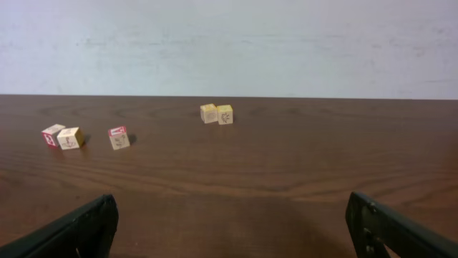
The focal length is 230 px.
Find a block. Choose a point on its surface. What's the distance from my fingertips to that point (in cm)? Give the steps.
Where the fingertips would meet: pixel (226, 213), depth ≈ 9.5 cm
Block: pixel (50, 132), depth ≈ 41.9 cm
Ahead = object depth - fingertip depth = 41.9 - 9.5 = 32.4 cm
Right of the fingertips ≈ -32.2 cm
Down from the fingertips ≈ -2.6 cm
Total distance = sqrt(ahead^2 + right^2 + down^2) = sqrt(32.4^2 + (-32.2)^2 + (-2.6)^2) = 45.8 cm
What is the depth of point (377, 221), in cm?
7.6
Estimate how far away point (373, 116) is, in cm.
50.2
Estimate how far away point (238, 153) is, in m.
0.401
